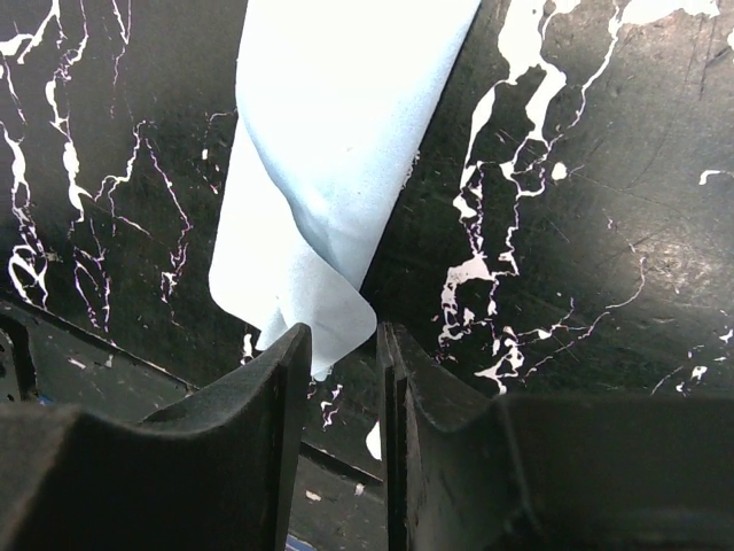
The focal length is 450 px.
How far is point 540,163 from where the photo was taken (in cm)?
12.6

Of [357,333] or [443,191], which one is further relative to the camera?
[357,333]

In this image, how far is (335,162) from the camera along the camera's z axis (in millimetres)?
145

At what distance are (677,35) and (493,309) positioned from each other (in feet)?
0.281

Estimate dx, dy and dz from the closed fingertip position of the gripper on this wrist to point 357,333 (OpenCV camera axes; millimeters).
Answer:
(4, 3, 16)

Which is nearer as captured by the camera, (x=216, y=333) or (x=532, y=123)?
(x=532, y=123)

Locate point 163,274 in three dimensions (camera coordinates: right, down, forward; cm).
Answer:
(-8.9, -0.2, 19.5)

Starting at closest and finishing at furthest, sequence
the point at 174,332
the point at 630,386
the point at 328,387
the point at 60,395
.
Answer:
the point at 630,386
the point at 328,387
the point at 174,332
the point at 60,395

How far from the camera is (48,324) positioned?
0.808ft

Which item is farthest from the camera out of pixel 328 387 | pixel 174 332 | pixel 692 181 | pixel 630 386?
pixel 174 332

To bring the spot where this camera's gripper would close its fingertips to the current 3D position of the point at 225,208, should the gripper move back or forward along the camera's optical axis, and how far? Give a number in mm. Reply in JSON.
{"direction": "forward", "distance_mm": 20}

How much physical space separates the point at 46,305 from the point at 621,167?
267 mm

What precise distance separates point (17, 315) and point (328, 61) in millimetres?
235

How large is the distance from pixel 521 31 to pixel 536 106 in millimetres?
19

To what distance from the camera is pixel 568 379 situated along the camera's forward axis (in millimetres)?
148

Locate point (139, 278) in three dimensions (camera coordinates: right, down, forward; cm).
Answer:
(-10.2, -0.1, 20.1)

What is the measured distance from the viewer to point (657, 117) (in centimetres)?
11.2

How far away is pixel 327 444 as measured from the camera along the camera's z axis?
0.655 feet

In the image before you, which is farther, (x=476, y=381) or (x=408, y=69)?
(x=476, y=381)

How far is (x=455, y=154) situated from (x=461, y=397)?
7.8 cm

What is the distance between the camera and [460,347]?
15.7 centimetres

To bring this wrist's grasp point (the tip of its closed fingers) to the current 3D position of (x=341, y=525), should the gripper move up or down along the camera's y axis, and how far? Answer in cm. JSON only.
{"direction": "down", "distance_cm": 10.4}

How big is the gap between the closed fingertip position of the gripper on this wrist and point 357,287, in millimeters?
18

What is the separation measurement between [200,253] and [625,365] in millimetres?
159

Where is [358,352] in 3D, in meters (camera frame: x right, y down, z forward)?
(-0.004, 0.028, 0.174)

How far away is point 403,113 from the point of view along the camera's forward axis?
13.4 centimetres

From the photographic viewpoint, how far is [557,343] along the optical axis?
14.4 cm
